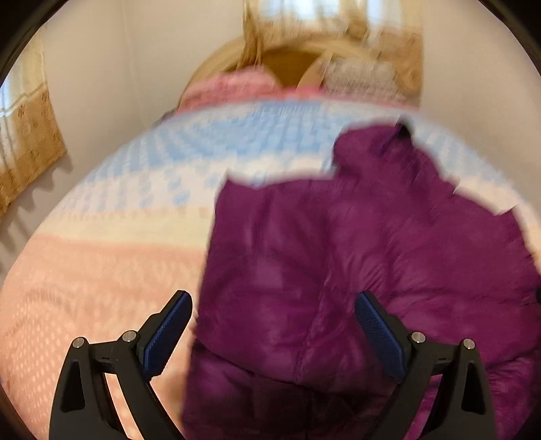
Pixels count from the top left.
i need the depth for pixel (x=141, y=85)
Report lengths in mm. 1262
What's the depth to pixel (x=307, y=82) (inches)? 47.2
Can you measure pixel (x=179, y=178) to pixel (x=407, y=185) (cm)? 35.4
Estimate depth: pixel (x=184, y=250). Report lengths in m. 0.208
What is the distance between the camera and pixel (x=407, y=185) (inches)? 9.1
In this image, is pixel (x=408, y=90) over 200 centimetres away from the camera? No.
